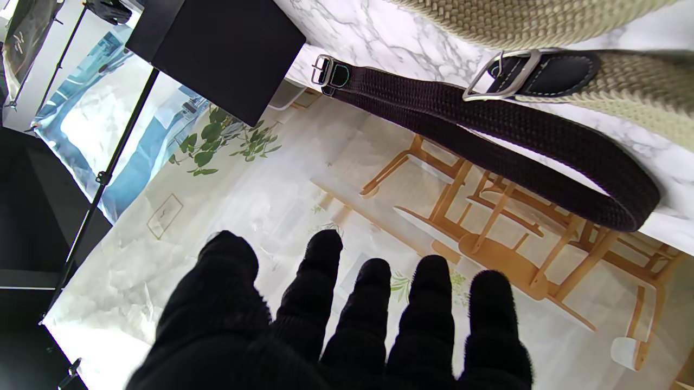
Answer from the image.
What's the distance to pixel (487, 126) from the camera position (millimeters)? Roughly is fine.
The depth is 272 mm.
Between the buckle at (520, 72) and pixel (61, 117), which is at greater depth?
Pixel (61, 117) is deeper.
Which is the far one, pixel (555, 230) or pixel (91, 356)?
Pixel (91, 356) is further away.
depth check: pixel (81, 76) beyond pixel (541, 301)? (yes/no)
yes
